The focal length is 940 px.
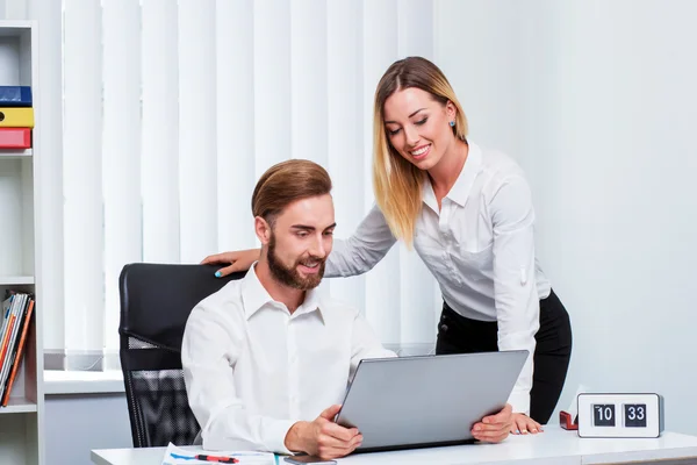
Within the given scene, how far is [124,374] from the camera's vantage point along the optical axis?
2004 millimetres

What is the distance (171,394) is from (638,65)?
1706mm

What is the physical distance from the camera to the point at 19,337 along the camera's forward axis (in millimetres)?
2547

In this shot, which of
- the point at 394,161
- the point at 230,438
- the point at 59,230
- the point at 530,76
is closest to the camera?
the point at 230,438

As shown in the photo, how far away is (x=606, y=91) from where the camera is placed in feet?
9.66

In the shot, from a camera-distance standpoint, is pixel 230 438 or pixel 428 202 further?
pixel 428 202

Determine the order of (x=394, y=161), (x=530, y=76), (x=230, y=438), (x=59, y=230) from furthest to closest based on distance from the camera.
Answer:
(x=530, y=76) > (x=59, y=230) > (x=394, y=161) > (x=230, y=438)

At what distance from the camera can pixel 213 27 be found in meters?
2.91

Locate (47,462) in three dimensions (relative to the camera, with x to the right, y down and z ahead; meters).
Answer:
(-0.88, 0.67, 2.75)

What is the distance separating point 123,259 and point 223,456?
1398 millimetres

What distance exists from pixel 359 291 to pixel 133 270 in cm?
113

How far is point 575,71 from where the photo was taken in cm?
309

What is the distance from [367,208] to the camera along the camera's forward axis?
122 inches

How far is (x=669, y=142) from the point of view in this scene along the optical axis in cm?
270

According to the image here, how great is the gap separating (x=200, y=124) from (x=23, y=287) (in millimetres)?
708

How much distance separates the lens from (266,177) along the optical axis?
195 cm

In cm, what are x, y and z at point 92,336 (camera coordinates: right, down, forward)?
(-75, 30, 276)

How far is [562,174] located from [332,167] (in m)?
0.76

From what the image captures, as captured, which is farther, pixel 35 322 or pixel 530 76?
pixel 530 76

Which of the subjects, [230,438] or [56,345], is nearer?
[230,438]

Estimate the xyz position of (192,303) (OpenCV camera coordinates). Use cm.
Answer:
(-35, 16, 208)

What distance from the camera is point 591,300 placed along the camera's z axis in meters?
3.00

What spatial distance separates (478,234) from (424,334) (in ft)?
3.41
